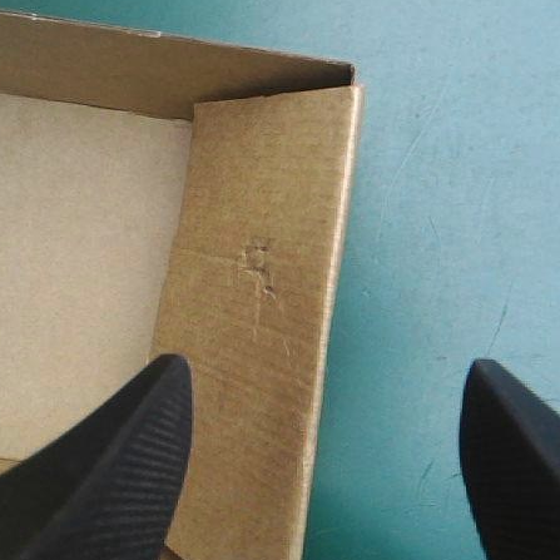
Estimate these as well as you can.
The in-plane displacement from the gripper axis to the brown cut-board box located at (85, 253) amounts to 0.117m left and 0.042m down.
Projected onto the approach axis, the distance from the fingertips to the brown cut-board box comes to 0.180m.
